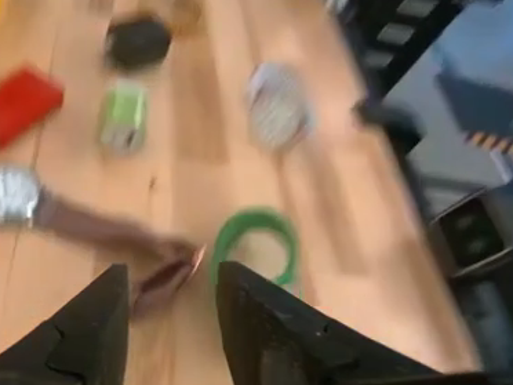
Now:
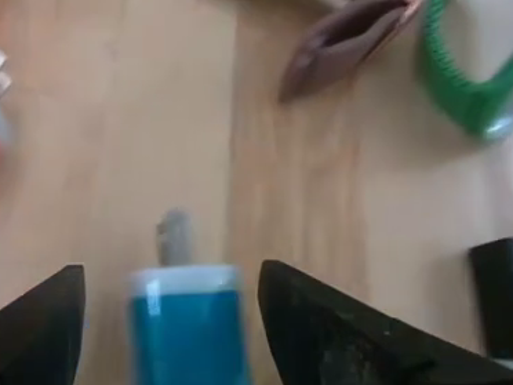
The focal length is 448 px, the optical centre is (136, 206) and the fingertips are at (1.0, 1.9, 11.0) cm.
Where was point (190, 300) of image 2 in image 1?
out of view
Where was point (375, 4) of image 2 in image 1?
[175, 263]
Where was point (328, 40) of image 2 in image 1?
[144, 287]
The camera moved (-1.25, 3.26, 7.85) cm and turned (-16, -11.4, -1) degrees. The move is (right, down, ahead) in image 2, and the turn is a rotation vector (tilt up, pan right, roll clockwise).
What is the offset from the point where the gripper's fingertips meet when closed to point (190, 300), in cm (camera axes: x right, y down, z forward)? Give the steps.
Match in image 1: out of view, so can't triangulate
Estimated depth: about 10.2 cm
Right of the camera = (x - centre x) * depth / focal length = (190 - 136) * 10.2 / 448 = 1.2 cm
Down from the camera = (y - centre y) * depth / focal length = (300 - 206) * 10.2 / 448 = 2.1 cm
Offset = (right, down, depth) - fingertips = (1.2, 2.1, 10.2) - (1.0, 1.9, 11.0) = (0.2, 0.2, -0.8) cm
If I closed now, would that point be between the fingertips? yes
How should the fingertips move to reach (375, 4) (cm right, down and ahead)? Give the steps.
Match in image 1: (175, 263)
Lens distortion: small
With the camera's turn undone = (175, 263) rotated by (16, 11.4, 1) degrees = (269, 138)
Disparity in y = 138 - 4 = 134 px
Pixels from centre = 138 - 206 = -68 px
Depth = (focal length * move down - pixels from centre * move ahead) / disparity = (448 * 3.26 - (-68) * 7.85) / 134 = (1460.48 - (-533.8)) / 134 = 1994.28 / 134 = 14.9 cm
Right of the camera = (x - centre x) * depth / focal length = (375 - 136) * 14.9 / 448 = 7.9 cm
Down from the camera = (y - centre y) * depth / focal length = (4 - 206) * 14.9 / 448 = -6.7 cm
Offset = (right, down, depth) - fingertips = (7.9, -6.7, 14.9) - (1.0, 1.9, 11.0) = (6.9, -8.6, 3.9) cm
If I closed now, would that point be between the fingertips? no
